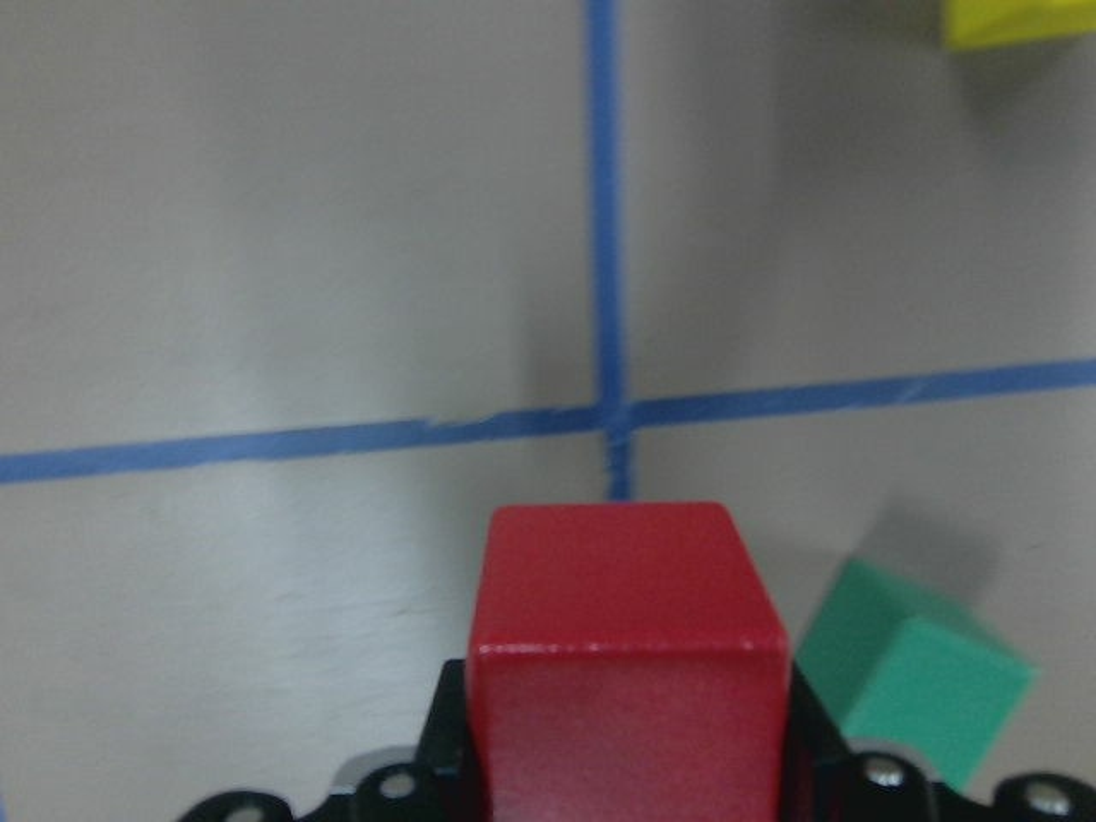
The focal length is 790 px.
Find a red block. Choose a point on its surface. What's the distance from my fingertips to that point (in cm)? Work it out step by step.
Where the fingertips would meet: pixel (614, 699), depth ≈ 16.0 cm
Red block: pixel (629, 667), depth ≈ 11.6 cm
Ahead = object depth − fingertip depth = 11.6 − 16.0 = -4.4 cm
Right of the fingertips ≈ -0.1 cm
Down from the fingertips ≈ -2.0 cm
Distance = √(ahead² + right² + down²) = √((-4.4)² + (-0.1)² + (-2.0)²) = 4.8 cm
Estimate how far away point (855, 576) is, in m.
0.277
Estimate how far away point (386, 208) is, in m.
0.253
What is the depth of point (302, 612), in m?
0.282
